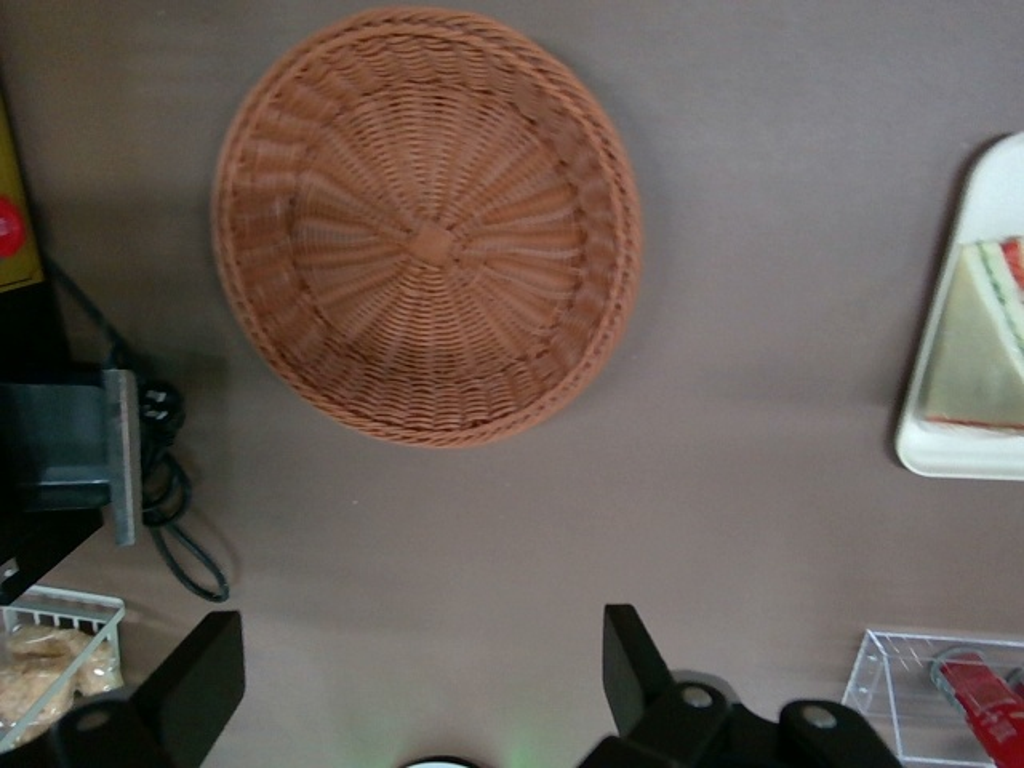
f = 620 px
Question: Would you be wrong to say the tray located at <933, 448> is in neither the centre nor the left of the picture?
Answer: no

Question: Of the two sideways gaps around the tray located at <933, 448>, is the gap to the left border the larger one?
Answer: yes

